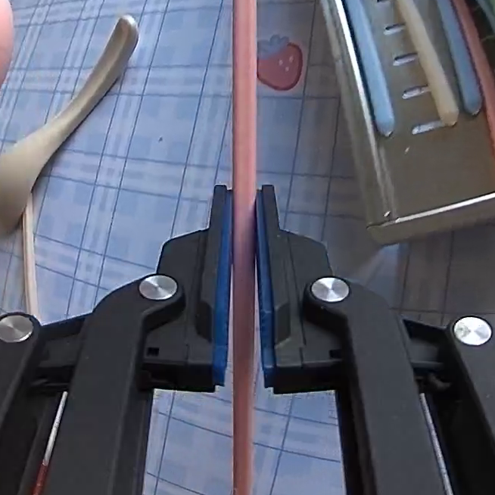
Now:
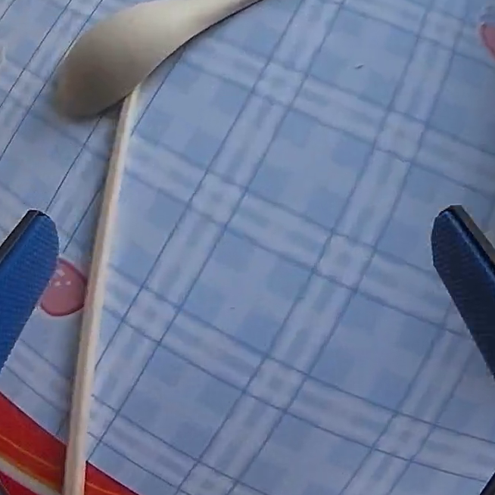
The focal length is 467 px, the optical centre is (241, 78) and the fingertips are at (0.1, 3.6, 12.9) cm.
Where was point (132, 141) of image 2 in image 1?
[35, 242]
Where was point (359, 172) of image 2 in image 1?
[172, 222]
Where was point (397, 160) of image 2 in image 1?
[198, 203]
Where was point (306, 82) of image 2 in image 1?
[127, 164]
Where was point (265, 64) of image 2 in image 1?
[100, 160]
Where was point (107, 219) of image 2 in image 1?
[30, 300]
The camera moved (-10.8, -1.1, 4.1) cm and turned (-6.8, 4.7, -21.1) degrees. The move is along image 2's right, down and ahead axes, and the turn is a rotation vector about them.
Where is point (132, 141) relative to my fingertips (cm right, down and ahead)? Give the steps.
Match in image 1: (35, 242)
Lens distortion: too large to triangulate
Depth ≈ 18.3 cm
Right of the camera = (x − centre x) × depth ÷ focal length = (132 − 241) × 18.3 ÷ 467 = -4.3 cm
Down from the camera = (y − centre y) × depth ÷ focal length = (141 − 78) × 18.3 ÷ 467 = 2.5 cm
Offset = (right, down, depth) − fingertips = (-4.3, 2.5, 18.3) − (0.1, 3.6, 12.9) = (-4.4, -1.1, 5.4) cm
Between the fingers? no
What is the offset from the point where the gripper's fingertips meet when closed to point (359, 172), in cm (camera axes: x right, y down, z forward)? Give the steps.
Match in image 1: (172, 222)
Lens distortion: small
Corrected for the turn = (172, 222) rotated by (6.8, -4.7, 21.1) degrees = (98, 126)
Parallax in x = 98 − 359 = -261 px
Pixels from centre = 98 − 241 = -143 px
Depth = (focal length × move right − pixels from centre × move ahead) ÷ parallax = (467 × (-10.8) − (-143) × 4.1) ÷ (-261) = (-5043.6 − (-586.3)) ÷ (-261) = -4457.3 ÷ (-261) = 17.1 cm
Right of the camera ≈ 4.4 cm
Down from the camera ≈ 3.6 cm
Offset = (right, down, depth) − fingertips = (4.4, 3.6, 17.1) − (0.1, 3.6, 12.9) = (4.3, 0.0, 4.2) cm
Between the fingers? no
